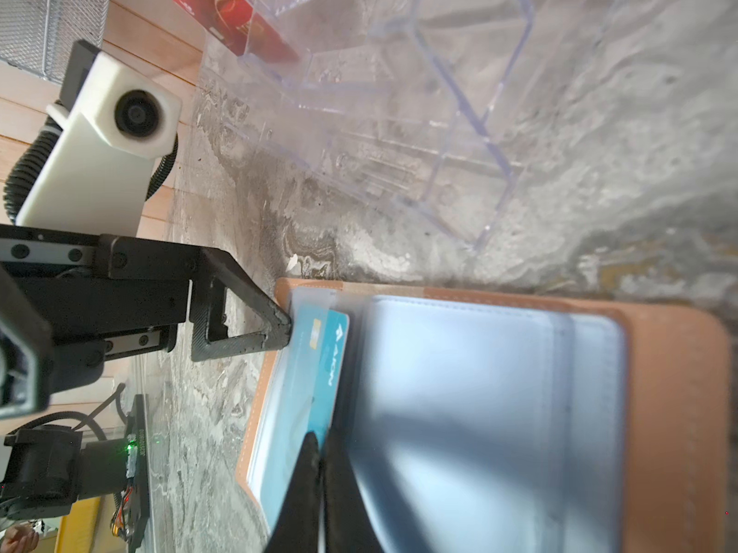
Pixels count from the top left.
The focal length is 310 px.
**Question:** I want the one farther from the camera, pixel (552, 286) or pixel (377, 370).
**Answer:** pixel (377, 370)

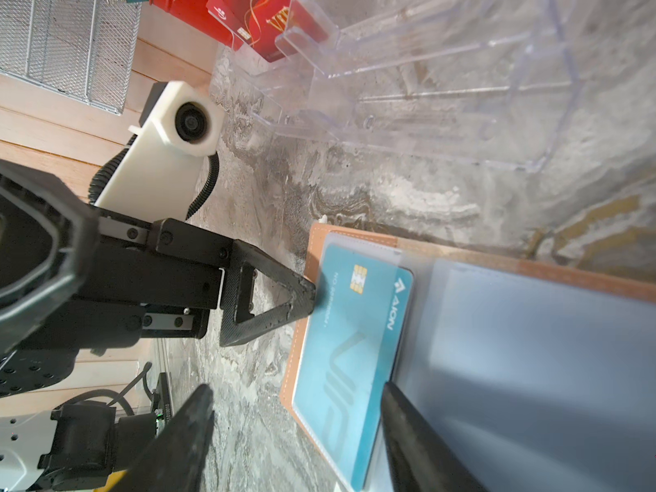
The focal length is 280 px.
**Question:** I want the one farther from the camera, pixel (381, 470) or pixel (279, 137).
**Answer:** pixel (279, 137)

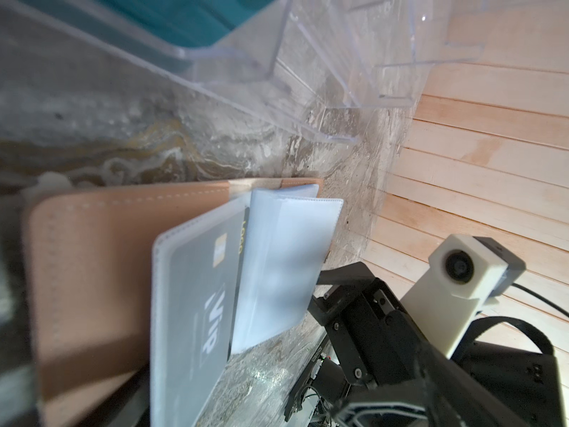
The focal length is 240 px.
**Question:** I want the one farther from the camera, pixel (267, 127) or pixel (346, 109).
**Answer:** pixel (346, 109)

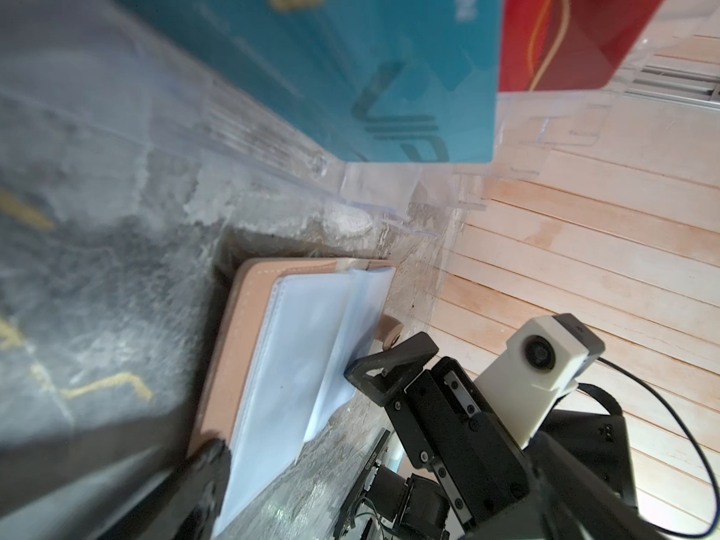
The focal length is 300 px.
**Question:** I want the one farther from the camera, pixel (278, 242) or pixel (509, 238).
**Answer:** pixel (509, 238)

